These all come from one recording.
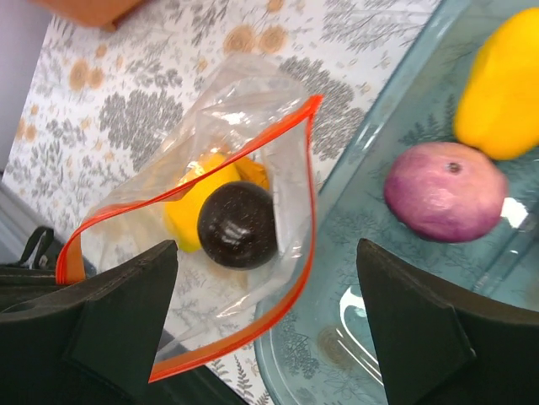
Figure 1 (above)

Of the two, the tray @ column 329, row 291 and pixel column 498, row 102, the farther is the tray @ column 329, row 291.
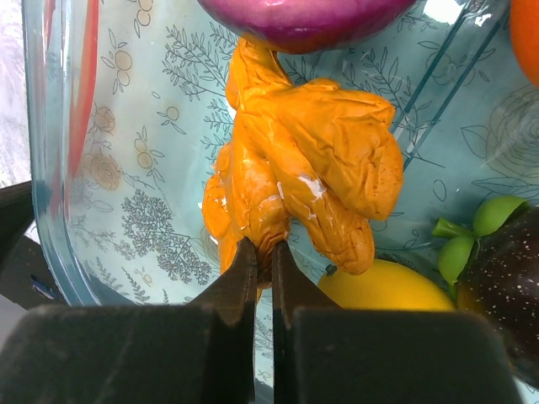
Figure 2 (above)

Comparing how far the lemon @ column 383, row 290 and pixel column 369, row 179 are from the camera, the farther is the lemon @ column 383, row 290.
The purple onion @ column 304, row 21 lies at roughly ninety millimetres from the camera.
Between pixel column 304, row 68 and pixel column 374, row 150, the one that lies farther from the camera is pixel column 304, row 68.
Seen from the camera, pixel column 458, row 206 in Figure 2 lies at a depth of one hundred fifty millimetres.
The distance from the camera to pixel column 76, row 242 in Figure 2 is two hundred eighty-eight millimetres.
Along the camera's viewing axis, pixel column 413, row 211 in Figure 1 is two hundred sixteen millimetres out.
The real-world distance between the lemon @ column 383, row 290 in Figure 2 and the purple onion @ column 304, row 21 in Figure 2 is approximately one hundred two millimetres.
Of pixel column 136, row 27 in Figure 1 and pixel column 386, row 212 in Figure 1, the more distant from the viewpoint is pixel column 136, row 27 in Figure 1.
